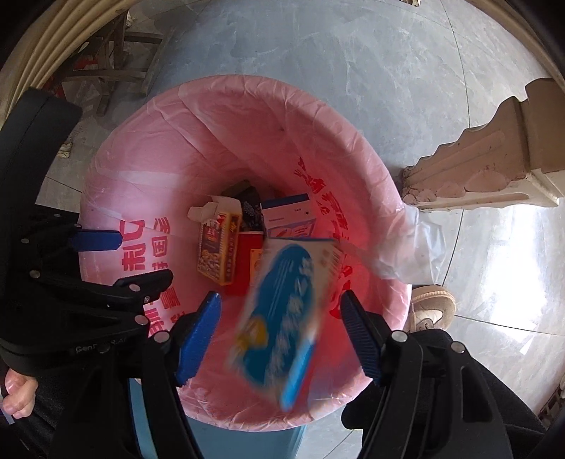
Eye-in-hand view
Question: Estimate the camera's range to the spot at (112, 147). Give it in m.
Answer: 0.123 m

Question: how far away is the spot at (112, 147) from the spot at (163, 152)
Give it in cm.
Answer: 4.7 cm

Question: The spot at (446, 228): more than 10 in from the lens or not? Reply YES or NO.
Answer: YES

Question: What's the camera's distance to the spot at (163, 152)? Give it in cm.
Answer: 15.5 cm

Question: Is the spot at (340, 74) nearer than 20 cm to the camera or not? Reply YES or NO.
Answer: NO

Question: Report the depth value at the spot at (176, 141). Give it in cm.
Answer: 15.2 cm

